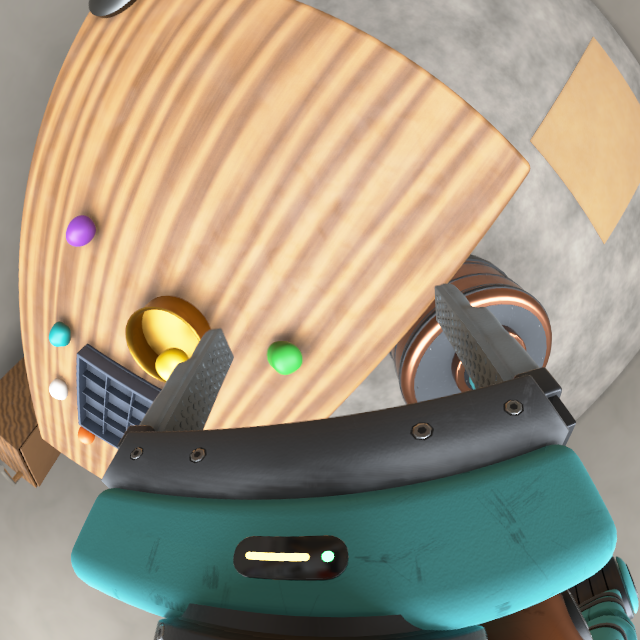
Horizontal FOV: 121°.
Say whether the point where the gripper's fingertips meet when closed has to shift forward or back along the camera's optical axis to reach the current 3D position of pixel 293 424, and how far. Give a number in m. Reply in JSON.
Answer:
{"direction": "back", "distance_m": 0.087}

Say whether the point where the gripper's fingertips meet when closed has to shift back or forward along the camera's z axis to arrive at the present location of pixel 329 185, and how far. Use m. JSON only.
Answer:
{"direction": "forward", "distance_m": 0.181}

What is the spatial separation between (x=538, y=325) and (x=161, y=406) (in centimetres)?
105.3

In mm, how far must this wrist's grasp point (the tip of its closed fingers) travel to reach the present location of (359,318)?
270

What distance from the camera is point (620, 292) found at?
46.27 inches

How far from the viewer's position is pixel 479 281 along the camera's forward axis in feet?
2.791

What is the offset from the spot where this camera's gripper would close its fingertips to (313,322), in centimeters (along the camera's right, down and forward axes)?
(-1.3, 0.2, 27.1)

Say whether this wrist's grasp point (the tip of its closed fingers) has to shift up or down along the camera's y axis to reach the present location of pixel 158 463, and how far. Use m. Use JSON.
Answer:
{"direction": "down", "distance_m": 0.033}

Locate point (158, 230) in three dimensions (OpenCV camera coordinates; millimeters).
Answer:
(-221, -123, 363)

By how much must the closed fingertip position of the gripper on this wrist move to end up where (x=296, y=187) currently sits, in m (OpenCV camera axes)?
(-0.032, -0.159, 0.183)

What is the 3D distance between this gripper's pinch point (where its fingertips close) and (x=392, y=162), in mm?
262

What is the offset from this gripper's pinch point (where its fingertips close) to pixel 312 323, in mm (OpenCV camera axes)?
(-14, 3, 272)

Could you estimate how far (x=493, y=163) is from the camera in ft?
0.999

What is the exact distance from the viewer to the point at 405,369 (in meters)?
0.922

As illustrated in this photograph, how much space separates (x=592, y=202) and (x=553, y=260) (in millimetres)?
385

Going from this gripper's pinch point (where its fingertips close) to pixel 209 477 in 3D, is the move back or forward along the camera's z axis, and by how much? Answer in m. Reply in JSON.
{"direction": "back", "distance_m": 0.097}

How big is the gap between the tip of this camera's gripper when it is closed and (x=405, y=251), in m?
0.257

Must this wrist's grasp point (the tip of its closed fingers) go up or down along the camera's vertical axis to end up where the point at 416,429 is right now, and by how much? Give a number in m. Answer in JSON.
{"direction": "down", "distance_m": 0.020}

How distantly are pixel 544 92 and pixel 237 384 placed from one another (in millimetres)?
1554

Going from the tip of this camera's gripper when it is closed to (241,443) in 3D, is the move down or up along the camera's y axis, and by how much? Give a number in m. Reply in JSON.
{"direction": "down", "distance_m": 0.026}
